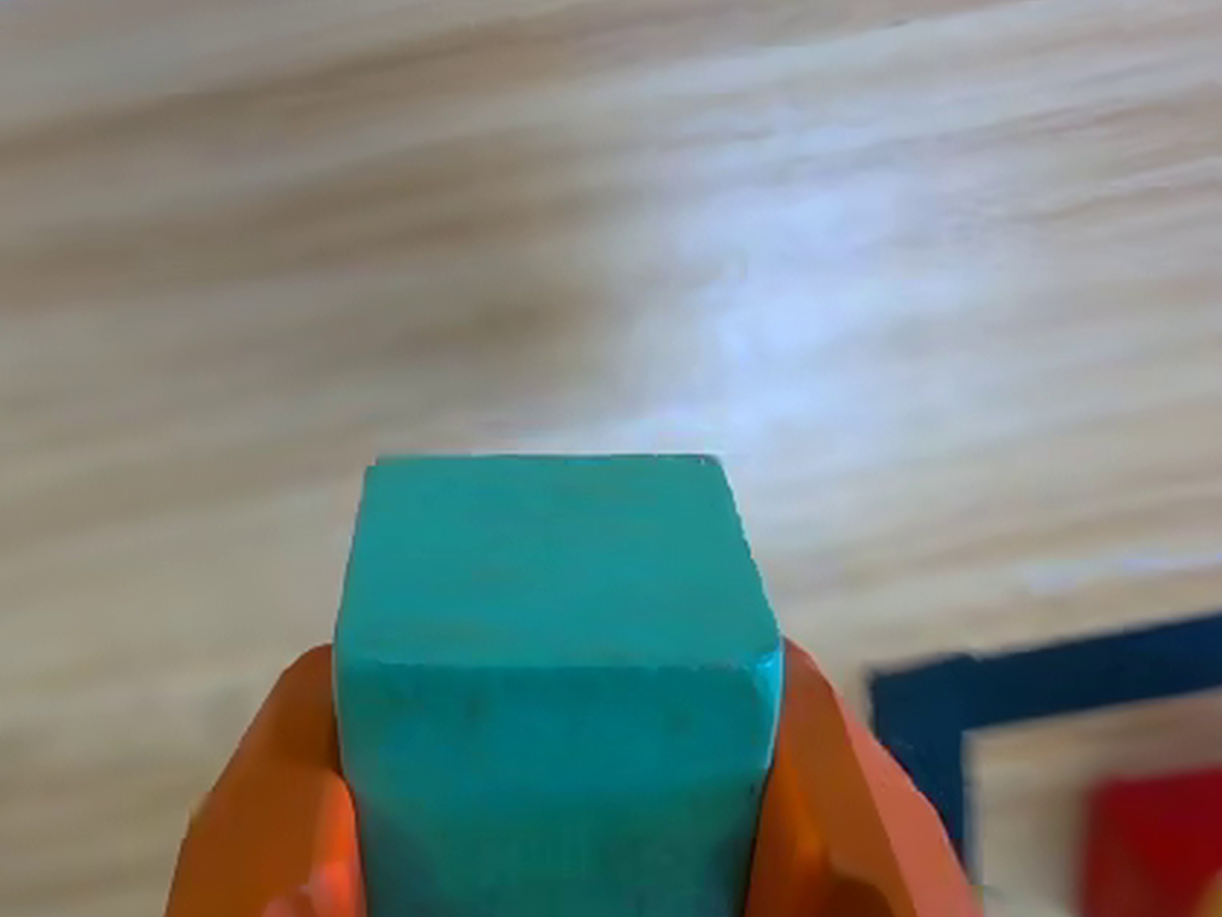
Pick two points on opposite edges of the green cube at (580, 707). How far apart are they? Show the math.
True size ≈ 4.0 cm
Edges: (336, 707), (781, 707)
Size in pixels = 781 - 336 = 445 px
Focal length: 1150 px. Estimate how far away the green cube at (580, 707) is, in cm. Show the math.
Distance = focal length * true size / size in pixels = 1150 * 4.0 / 445 = 10.3 cm
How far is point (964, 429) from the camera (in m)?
0.20
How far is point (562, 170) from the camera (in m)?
0.18
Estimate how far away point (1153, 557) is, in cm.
21.6
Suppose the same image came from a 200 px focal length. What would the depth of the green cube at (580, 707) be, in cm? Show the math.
Distance = focal length * true size / size in pixels = 200 * 4.0 / 445 = 1.8 cm
